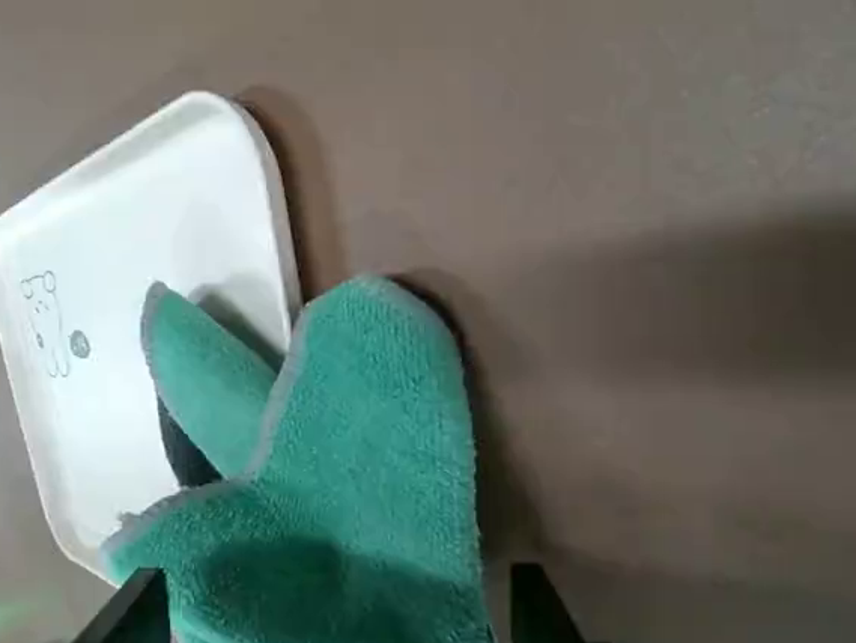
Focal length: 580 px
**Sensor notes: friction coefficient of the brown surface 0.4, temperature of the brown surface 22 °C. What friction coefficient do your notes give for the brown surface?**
0.4

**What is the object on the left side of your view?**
It is a white tray with rounded corners and a small cartoon animal drawn on it.

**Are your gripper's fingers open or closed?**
Open, spread apart

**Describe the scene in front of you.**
A fuzzy green cloth with grey edging lies partly over a white tray that has a small cartoon animal printed on it. Both rest on a plain brownish surface with soft shadows across it. The dark tips of a gripper show at the bottom edge.

**teleop check: sideways distance from claw to the green cloth near (324, 497)? Answer in millimeters.**
5 to the left

